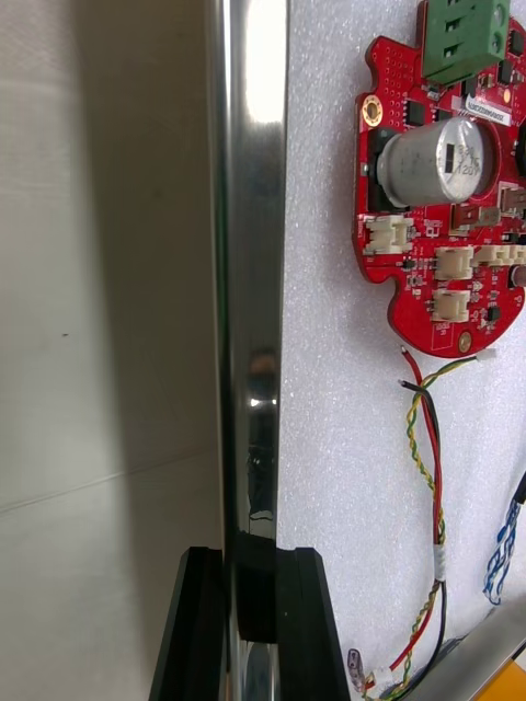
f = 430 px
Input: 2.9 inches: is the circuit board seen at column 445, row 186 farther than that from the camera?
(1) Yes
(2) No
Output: (1)
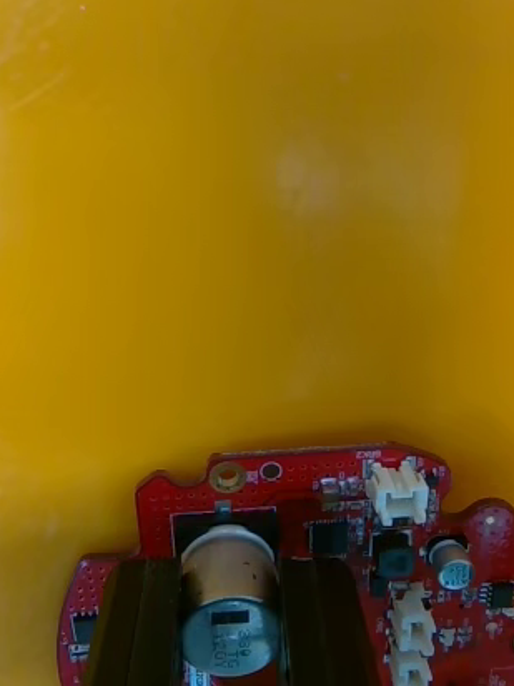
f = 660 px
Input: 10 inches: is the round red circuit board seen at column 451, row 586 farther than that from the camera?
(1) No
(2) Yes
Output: (1)
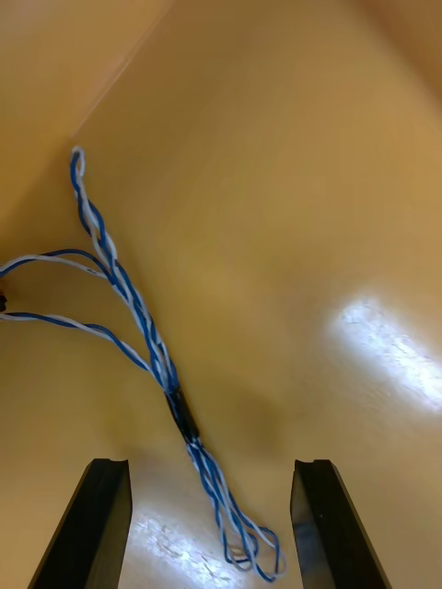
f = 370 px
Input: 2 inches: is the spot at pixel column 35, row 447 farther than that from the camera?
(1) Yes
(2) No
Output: (1)
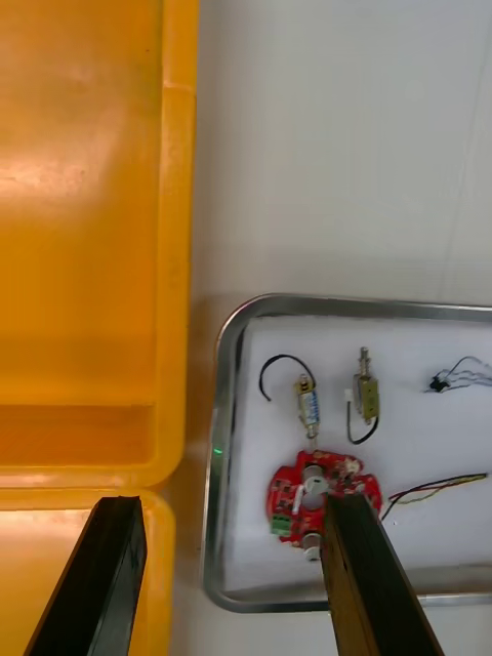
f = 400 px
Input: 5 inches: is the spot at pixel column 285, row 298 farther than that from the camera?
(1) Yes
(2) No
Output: (1)
